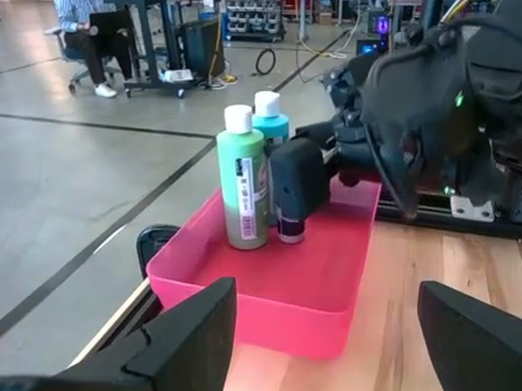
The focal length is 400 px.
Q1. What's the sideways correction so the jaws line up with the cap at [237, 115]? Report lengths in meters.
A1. 0.066 meters left

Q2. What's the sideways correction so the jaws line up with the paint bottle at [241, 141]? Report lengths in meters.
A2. 0.063 meters left

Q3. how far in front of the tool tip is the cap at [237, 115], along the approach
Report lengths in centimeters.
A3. 31.9 centimeters

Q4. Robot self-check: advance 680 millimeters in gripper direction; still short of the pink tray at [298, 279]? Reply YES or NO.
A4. NO

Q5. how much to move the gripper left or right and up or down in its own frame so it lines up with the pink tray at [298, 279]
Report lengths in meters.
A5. 0.005 meters left, 0.147 meters down

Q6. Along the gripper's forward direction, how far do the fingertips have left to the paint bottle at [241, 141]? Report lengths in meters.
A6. 0.315 meters

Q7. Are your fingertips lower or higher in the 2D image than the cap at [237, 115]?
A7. lower

